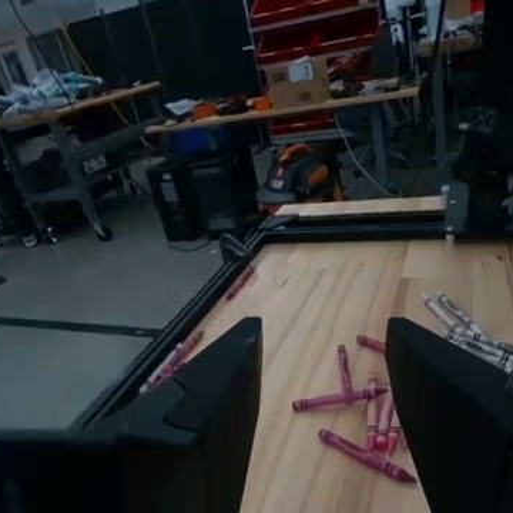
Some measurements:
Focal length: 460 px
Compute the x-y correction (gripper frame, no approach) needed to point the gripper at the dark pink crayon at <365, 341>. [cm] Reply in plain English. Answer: You'd move 7.1 centimetres right and 20.2 centimetres down.
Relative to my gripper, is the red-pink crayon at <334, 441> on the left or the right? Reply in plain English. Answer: For the red-pink crayon at <334, 441>, it's right.
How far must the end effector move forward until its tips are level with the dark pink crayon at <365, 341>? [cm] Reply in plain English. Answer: Roughly 35.3 centimetres ahead of the tips.
